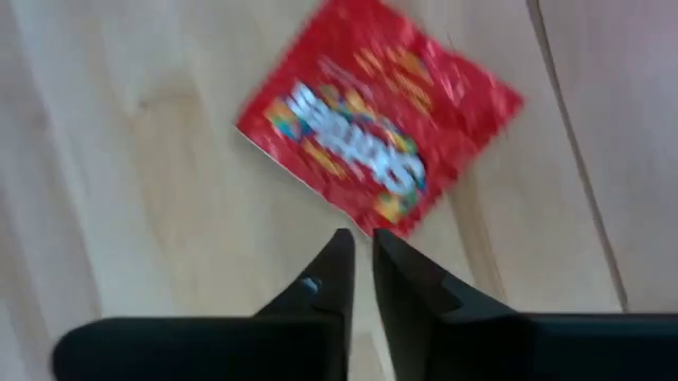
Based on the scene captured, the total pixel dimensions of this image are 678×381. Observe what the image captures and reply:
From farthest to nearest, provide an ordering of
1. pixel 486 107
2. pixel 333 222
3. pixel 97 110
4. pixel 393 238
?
pixel 97 110 > pixel 333 222 > pixel 486 107 > pixel 393 238

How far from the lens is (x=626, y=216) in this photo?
11.5 centimetres

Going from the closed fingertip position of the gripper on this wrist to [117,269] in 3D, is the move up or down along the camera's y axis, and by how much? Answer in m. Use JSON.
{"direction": "down", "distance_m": 0.023}

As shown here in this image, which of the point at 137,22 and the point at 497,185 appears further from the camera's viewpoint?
the point at 137,22

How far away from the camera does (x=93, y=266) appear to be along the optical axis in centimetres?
17.8

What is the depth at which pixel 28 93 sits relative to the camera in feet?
0.60

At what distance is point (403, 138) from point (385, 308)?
0.06 meters

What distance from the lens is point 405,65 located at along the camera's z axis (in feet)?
0.42

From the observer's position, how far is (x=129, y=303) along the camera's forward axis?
0.569 feet

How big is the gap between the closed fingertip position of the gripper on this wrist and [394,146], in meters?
0.04

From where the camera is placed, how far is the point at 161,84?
160 millimetres

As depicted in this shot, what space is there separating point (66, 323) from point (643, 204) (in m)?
0.27

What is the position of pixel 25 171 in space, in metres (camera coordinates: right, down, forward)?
(-0.171, -0.009, 0.186)

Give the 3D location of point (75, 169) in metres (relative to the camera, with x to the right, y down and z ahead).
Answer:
(-0.136, -0.009, 0.177)

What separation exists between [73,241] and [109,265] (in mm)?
26

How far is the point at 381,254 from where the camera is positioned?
9.5 cm

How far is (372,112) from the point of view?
0.13 m

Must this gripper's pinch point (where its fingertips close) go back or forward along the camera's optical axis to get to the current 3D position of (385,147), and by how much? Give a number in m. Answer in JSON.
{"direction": "forward", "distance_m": 0.021}

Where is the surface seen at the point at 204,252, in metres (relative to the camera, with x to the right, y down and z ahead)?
(-0.062, 0.030, 0.159)

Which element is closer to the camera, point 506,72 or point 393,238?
point 393,238

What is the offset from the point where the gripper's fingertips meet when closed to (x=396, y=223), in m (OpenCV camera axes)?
(0.012, -0.005, 0.022)

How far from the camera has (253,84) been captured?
14.8cm

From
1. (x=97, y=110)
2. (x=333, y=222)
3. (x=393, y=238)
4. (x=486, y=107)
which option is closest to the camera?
(x=393, y=238)

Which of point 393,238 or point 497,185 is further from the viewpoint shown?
point 497,185

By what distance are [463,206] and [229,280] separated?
0.11 meters

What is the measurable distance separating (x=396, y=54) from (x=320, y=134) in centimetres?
4.2

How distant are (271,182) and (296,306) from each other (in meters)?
0.09
